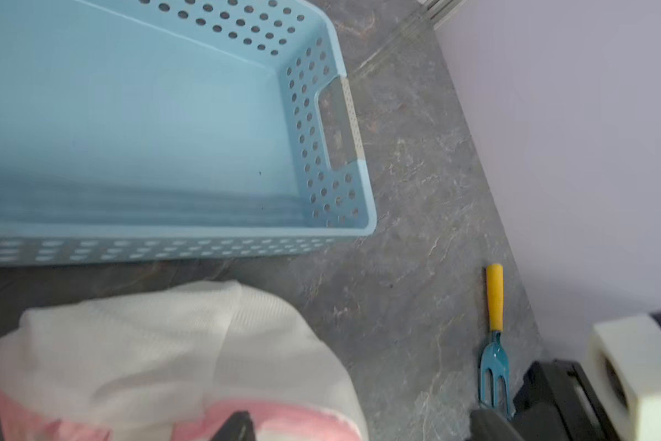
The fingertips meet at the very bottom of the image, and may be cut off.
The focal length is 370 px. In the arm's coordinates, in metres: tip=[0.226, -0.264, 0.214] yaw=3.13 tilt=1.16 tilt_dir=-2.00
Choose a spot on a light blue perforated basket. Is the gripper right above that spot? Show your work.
Light blue perforated basket: pixel (82, 87)
Spot straight below the gripper: (193, 438)
Offset right in the image ≈ -0.089 m
Offset up in the image ≈ 0.202 m
Image right, in the arm's axes = (cos(yaw), sin(yaw)) = (cos(3.13), sin(3.13)) = (-1.000, 0.012)
Image up, in the arm's axes = (-sin(yaw), cos(yaw)) = (-0.012, -1.000)
Move = offset right × image right + offset up × image up = -0.089 × (-1.000, 0.012) + 0.202 × (-0.012, -1.000) = (0.087, -0.203) m
New position = tip + move = (0.226, -0.264) + (0.087, -0.203) = (0.313, -0.467) m
Distance to move = √(0.087² + (-0.203)²) = 0.221 m
Lined up (within 0.02 m)? 0.221 ≥ 0.02, so no
